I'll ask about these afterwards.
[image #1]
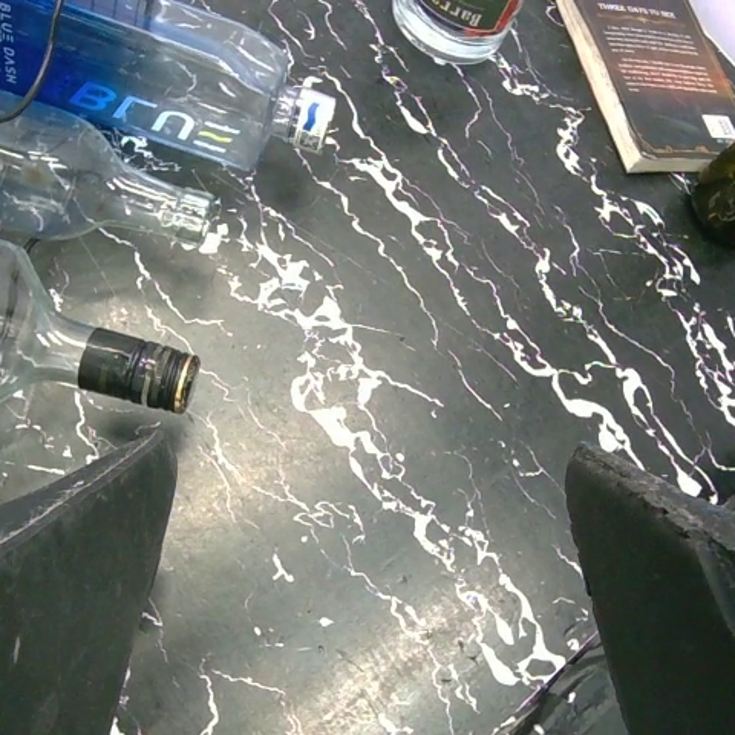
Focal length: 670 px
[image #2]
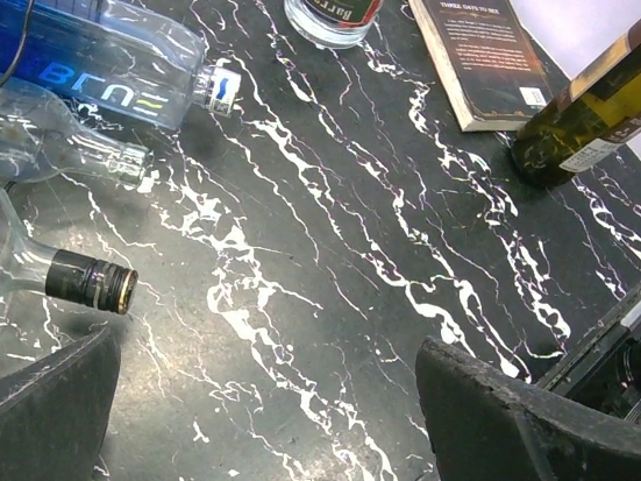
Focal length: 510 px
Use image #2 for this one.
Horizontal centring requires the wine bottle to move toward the right.
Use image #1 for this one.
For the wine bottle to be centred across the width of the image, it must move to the right.
